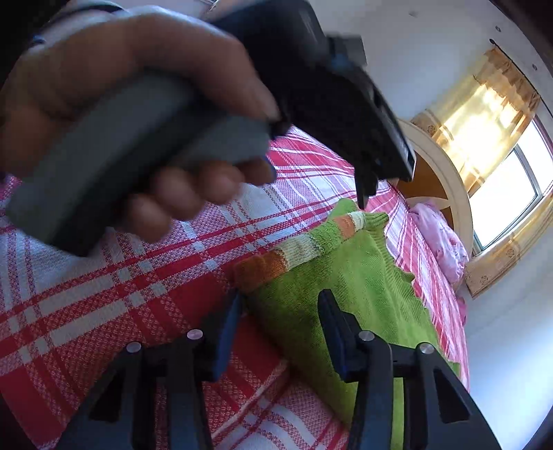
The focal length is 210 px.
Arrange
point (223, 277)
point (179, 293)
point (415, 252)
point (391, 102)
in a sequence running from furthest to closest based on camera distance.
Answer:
point (391, 102) → point (415, 252) → point (223, 277) → point (179, 293)

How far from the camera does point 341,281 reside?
0.143 metres

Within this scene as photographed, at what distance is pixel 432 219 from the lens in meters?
1.029

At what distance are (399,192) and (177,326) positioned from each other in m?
1.586

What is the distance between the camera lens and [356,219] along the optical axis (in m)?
0.212

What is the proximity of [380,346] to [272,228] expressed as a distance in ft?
0.400

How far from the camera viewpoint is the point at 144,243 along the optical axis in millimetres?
92

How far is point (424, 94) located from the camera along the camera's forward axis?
1.063 m

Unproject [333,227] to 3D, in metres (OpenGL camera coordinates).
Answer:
(0.046, 0.009, -0.173)

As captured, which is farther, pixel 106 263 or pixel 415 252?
pixel 415 252

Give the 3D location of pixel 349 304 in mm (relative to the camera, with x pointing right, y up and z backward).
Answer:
(50, -46, -135)

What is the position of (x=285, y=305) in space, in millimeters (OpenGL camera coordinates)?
(4, -35, -106)

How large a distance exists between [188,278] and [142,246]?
0.029 metres

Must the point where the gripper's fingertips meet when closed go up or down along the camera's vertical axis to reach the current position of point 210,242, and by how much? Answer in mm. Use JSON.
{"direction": "up", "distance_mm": 34}

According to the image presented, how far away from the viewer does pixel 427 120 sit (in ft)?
3.612

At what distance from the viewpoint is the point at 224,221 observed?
0.459 ft

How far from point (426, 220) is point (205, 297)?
1.304m

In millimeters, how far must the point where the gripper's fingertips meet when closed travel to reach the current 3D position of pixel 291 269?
21

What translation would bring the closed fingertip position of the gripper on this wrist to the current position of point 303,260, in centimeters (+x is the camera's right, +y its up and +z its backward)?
(1.5, 2.3, -0.1)

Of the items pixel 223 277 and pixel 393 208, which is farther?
pixel 393 208

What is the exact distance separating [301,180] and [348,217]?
92 mm

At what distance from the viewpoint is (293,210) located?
0.206m

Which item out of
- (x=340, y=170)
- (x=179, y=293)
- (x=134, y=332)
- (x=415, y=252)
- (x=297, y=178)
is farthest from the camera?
(x=415, y=252)

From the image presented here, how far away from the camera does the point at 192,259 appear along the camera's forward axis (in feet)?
0.351

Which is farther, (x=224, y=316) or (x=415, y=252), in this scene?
(x=415, y=252)

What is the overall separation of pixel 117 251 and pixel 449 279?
1.368 meters

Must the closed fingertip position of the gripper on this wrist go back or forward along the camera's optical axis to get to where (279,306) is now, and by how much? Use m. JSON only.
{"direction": "back", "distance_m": 0.025}
